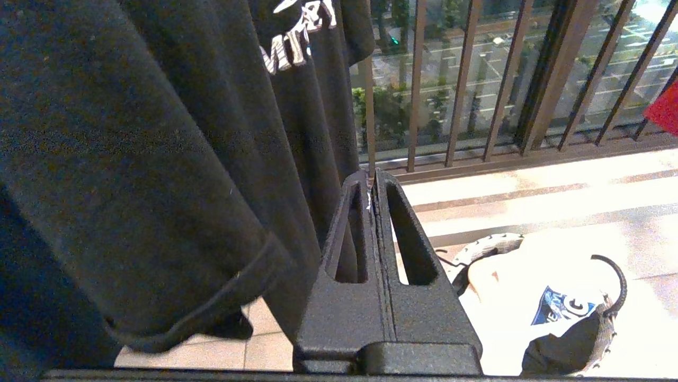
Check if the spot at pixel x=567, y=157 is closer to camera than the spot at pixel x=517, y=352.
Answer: No.
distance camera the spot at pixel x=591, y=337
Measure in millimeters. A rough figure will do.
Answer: 747
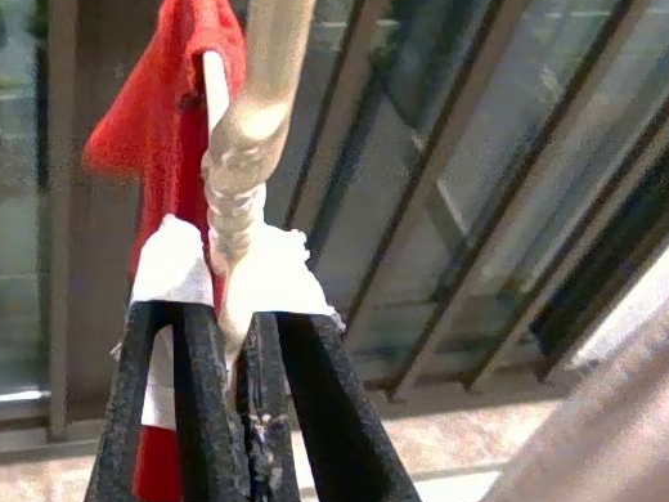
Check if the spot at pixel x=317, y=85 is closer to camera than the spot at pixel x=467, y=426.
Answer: Yes.
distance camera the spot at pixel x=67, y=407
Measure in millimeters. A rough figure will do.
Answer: 1034
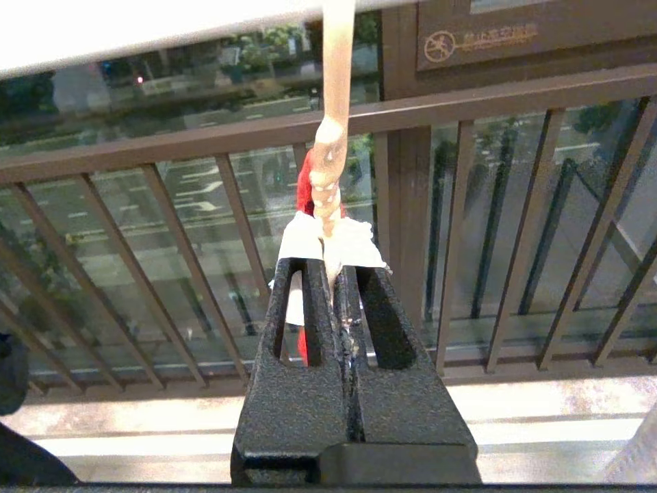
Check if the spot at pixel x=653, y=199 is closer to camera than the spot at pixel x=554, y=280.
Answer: Yes.
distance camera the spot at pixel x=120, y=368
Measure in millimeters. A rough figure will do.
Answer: 1266
